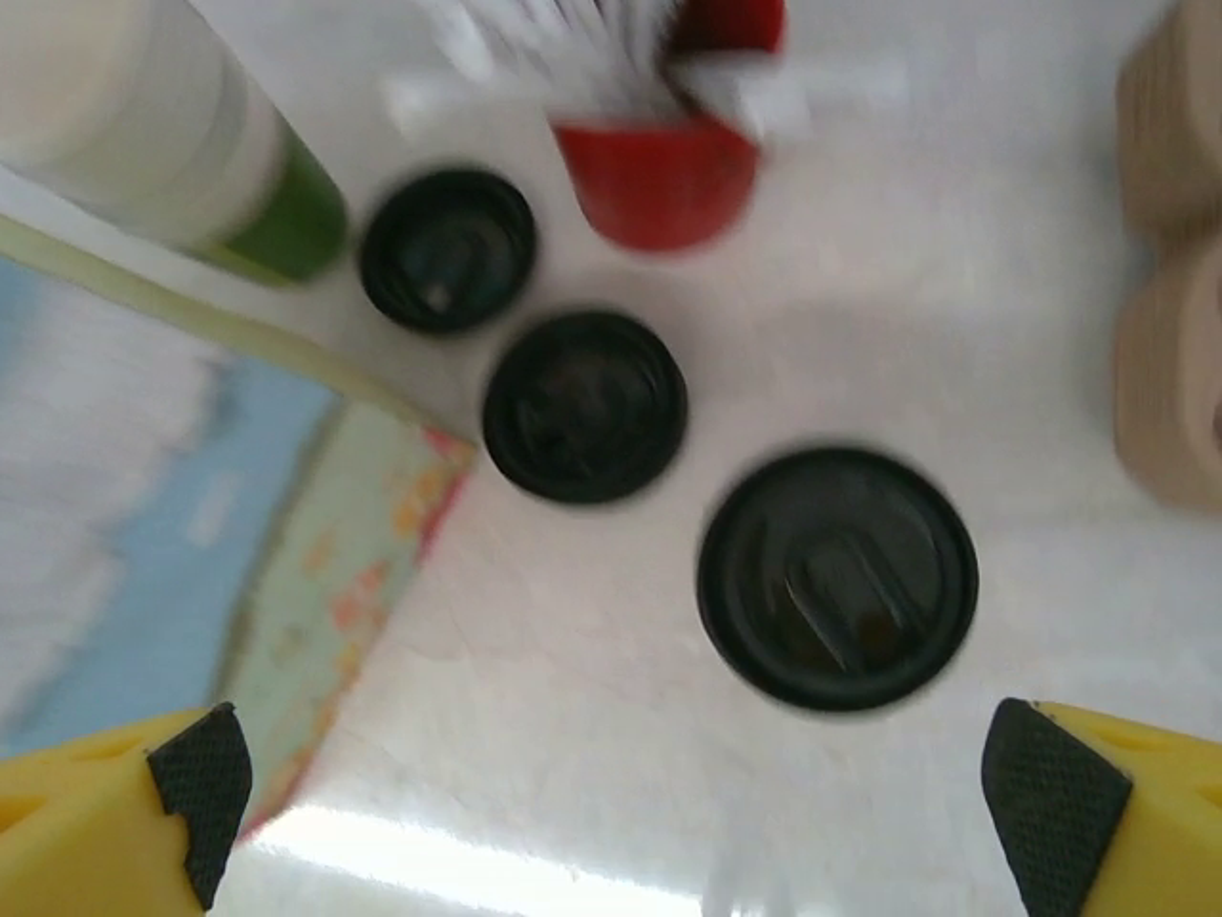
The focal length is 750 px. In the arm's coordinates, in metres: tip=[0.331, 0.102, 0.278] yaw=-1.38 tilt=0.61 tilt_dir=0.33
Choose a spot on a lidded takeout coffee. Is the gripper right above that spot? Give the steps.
Lidded takeout coffee: at (837, 577)
Spot straight below the gripper: (666, 615)
Offset right in the image ≈ 0.055 m
Offset up in the image ≈ 0.018 m
Image right, in the arm's axes = (cos(yaw), sin(yaw)) = (cos(-1.38), sin(-1.38)) = (0.190, -0.982)
Image up, in the arm's axes = (-sin(yaw), cos(yaw)) = (0.982, 0.190)
Move = offset right × image right + offset up × image up = 0.055 × (0.190, -0.982) + 0.018 × (0.982, 0.190) = (0.028, -0.051) m
Goal = tip + move = (0.331, 0.102) + (0.028, -0.051) = (0.359, 0.051) m
Distance to move = √(0.028² + (-0.051)²) = 0.058 m
Lined up (within 0.02 m)? 0.058 ≥ 0.02, so no
